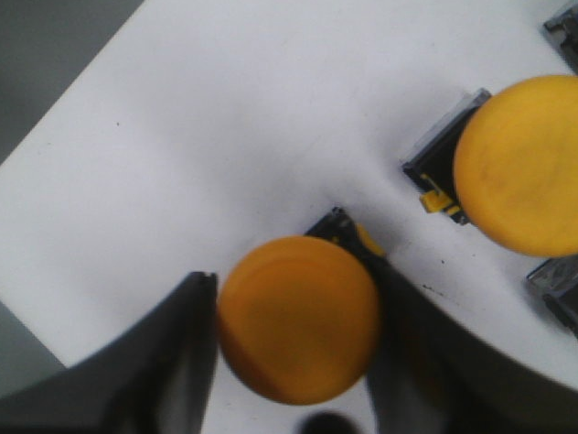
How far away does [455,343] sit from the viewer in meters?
0.082

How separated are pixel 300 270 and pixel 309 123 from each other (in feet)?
0.269

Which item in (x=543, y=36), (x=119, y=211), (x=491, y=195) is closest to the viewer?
(x=491, y=195)

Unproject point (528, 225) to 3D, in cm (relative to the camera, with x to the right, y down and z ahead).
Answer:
(4.9, 0.2, 9.4)

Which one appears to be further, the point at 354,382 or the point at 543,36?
the point at 543,36

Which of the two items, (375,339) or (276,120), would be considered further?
(276,120)

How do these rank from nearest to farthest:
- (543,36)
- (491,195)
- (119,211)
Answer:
(491,195) < (543,36) < (119,211)

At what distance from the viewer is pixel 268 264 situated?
0.103 meters

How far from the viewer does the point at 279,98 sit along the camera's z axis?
0.551 feet

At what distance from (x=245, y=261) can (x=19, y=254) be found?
0.424 ft

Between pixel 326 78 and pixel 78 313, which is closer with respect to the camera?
pixel 326 78

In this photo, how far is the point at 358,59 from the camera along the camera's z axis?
163 millimetres

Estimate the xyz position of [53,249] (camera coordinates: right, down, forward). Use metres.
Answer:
(-0.096, 0.013, 0.186)

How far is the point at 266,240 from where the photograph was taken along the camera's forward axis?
17.7cm

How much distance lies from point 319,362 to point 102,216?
0.393ft

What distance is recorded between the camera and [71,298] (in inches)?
7.40

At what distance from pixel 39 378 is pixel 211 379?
0.127m

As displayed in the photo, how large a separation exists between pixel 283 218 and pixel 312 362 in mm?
81

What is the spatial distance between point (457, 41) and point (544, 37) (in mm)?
29

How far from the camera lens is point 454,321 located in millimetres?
94

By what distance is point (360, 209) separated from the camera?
171mm

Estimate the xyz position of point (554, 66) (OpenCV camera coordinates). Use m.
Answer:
(0.094, -0.053, 0.157)

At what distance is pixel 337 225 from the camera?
0.165 metres
